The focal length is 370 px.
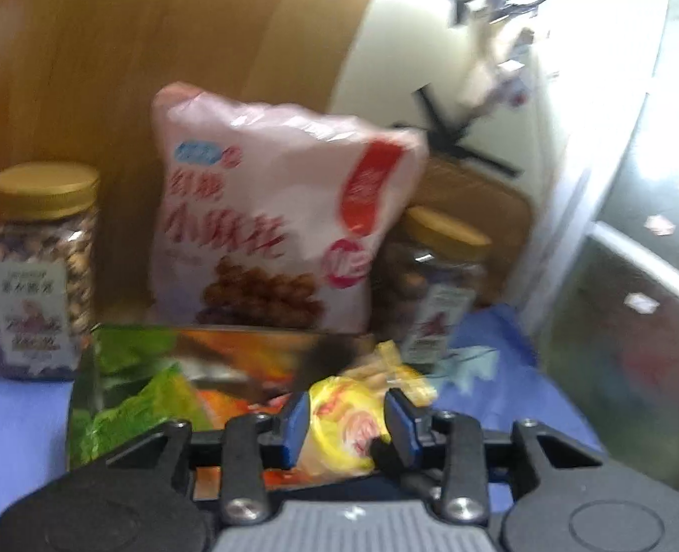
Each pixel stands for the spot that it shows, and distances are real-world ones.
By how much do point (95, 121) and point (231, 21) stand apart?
13.8cm

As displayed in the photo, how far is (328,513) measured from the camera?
57 mm

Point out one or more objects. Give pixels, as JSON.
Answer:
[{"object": "small yellow crinkly snack packet", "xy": [345, 423]}]

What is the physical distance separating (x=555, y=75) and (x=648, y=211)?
241 millimetres

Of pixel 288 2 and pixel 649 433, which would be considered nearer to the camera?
pixel 288 2

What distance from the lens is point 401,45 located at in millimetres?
328

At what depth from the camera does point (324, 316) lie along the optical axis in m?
0.326

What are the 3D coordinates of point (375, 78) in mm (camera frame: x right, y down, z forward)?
(35, -200, 337)

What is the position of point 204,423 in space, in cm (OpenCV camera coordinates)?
(-7.1, 7.5, 17.3)

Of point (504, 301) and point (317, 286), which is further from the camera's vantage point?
point (504, 301)

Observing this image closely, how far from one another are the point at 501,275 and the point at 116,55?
0.583m

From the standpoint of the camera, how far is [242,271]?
0.942ft

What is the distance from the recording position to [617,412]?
41.1 centimetres

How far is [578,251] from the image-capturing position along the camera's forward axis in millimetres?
497

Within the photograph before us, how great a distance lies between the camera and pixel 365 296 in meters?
0.353

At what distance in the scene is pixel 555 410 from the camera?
389mm

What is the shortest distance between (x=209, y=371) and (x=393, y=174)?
22.8 centimetres

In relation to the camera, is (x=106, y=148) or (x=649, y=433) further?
(x=649, y=433)
